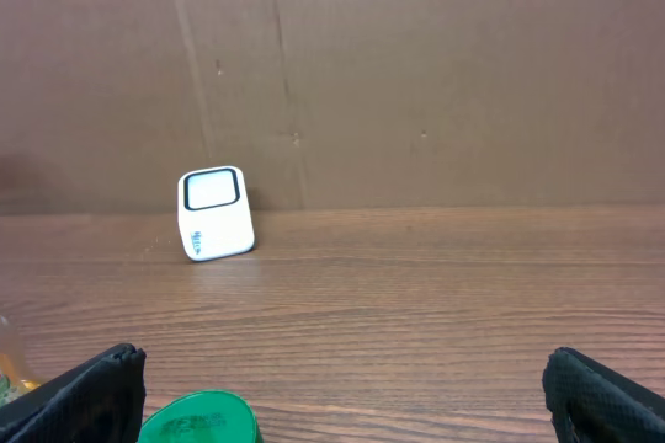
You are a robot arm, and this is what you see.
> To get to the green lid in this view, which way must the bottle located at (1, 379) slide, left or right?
right
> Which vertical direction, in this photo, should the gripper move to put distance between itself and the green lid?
up
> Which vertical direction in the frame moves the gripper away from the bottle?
up
